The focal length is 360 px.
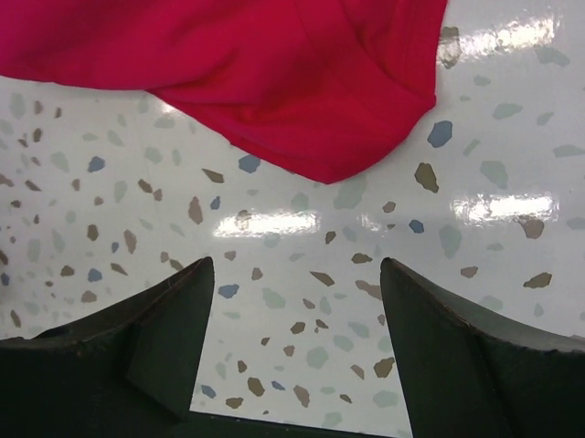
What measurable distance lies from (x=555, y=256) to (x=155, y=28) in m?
0.260

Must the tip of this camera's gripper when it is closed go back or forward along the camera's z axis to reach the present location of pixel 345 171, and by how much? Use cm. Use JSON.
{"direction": "forward", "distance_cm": 6.4}

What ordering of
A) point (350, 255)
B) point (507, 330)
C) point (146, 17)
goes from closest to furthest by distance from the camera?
point (507, 330) → point (146, 17) → point (350, 255)

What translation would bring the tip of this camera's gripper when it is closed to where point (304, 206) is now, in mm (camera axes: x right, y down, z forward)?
(5, -30, 92)

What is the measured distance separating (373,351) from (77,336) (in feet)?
0.727

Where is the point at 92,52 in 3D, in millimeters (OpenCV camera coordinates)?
(-122, -101, 209)

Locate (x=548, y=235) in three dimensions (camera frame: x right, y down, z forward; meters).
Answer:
(0.142, 0.006, 0.202)

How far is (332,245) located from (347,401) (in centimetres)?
12.7

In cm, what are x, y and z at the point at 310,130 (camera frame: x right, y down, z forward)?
(0.6, -5.4, 20.7)

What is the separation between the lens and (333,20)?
0.178 meters

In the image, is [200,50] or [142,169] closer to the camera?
[200,50]

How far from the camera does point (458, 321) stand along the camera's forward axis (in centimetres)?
8.2

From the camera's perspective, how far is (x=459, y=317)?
0.085 meters

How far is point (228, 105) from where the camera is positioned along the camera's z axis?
0.215m

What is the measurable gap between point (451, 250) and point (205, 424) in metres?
0.270

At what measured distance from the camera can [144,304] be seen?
94 millimetres

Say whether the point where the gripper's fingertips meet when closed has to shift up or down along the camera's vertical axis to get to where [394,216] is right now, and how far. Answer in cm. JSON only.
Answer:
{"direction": "up", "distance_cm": 2.3}

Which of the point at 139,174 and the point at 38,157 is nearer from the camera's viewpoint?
the point at 139,174

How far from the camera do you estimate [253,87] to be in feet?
0.655

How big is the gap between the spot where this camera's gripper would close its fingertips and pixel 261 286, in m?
0.127

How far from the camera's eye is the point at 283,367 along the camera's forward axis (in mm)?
285

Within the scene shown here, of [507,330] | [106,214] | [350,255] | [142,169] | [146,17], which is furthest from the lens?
[106,214]

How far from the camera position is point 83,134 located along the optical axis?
0.279m

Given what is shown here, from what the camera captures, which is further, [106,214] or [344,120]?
[106,214]

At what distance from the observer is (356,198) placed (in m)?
0.230

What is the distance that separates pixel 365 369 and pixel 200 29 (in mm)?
246

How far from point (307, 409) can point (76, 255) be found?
0.795 feet
